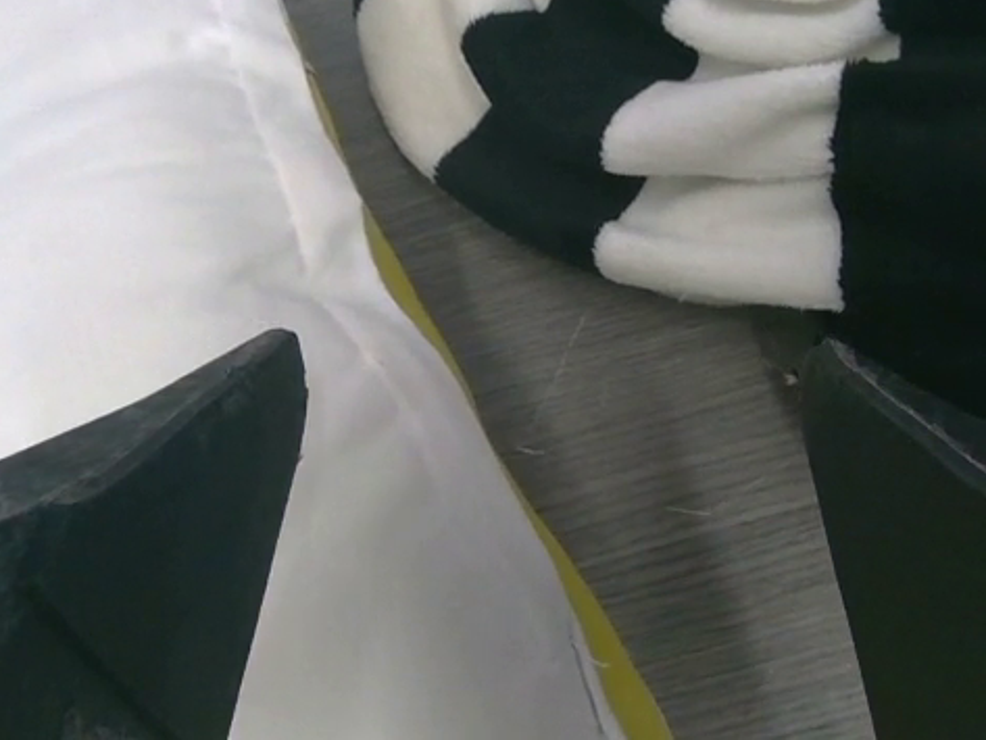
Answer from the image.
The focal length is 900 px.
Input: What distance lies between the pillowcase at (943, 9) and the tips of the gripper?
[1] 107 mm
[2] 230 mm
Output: 1
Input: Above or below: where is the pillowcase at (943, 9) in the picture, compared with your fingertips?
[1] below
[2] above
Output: 2
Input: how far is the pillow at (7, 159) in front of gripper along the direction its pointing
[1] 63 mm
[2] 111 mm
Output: 1
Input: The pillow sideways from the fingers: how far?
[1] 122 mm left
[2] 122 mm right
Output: 1
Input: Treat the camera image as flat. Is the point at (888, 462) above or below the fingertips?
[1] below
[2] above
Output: 1
